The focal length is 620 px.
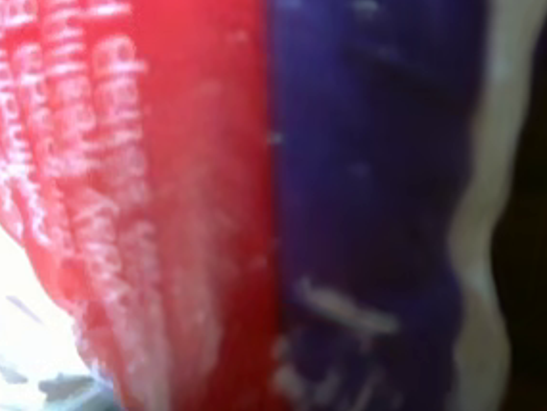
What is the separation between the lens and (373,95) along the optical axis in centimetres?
7.1

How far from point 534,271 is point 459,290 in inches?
0.49

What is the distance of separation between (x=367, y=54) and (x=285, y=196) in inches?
0.74

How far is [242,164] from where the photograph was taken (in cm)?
6.9

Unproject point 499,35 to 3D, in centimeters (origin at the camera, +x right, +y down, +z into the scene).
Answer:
(3.0, -2.3, 8.1)

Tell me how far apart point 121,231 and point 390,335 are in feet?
0.111

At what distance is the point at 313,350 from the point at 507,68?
0.045m

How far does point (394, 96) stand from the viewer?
0.073m

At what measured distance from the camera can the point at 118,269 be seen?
7.4cm

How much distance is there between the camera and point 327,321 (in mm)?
73

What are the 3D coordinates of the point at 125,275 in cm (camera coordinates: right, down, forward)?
(-1.7, 0.8, 7.4)

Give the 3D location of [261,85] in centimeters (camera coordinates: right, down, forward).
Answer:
(-0.1, -1.3, 6.8)

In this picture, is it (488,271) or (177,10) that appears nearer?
(177,10)

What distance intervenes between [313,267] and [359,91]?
0.021m

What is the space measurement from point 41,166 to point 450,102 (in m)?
0.052

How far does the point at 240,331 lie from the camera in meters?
0.071

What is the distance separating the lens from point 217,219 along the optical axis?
70mm

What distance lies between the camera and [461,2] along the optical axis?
0.250 feet

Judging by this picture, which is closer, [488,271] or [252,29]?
[252,29]

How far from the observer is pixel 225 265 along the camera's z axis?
0.232ft
